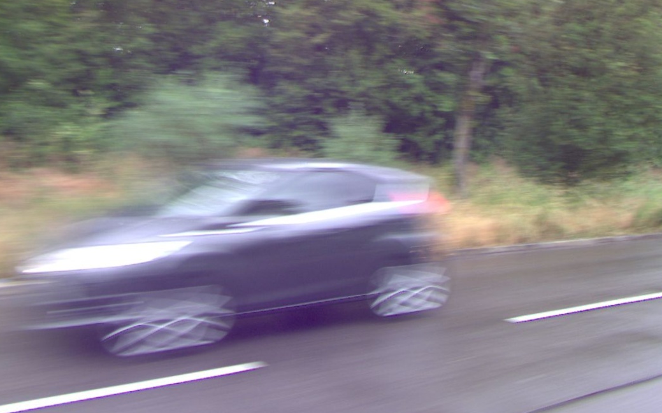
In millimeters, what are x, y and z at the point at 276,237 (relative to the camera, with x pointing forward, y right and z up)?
(5102, -450, -243)

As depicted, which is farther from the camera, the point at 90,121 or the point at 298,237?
the point at 90,121

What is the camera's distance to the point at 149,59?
1898 centimetres

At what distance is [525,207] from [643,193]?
706 centimetres

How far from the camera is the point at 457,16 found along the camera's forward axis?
39.5 ft

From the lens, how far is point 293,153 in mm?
18295

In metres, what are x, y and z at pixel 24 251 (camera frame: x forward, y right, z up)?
(6.72, -3.44, -0.50)

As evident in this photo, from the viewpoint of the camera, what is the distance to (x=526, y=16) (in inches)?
543

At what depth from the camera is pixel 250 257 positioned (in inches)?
200

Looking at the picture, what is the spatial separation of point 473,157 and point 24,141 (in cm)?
1588

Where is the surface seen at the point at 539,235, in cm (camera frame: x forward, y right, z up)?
(1195, 369, -48)

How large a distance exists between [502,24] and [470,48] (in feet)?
4.07

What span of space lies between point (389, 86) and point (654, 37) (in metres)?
7.54

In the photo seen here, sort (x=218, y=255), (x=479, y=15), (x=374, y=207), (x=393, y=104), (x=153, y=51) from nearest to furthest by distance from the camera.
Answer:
1. (x=218, y=255)
2. (x=374, y=207)
3. (x=479, y=15)
4. (x=153, y=51)
5. (x=393, y=104)

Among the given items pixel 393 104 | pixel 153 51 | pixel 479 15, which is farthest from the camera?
pixel 393 104

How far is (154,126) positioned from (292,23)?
8.60 meters

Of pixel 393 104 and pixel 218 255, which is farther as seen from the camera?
pixel 393 104

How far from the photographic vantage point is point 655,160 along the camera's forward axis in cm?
3074

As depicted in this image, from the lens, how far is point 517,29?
44.6ft

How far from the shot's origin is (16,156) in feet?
43.2

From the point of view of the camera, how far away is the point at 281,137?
60.4 ft

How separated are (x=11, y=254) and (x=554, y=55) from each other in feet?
38.0
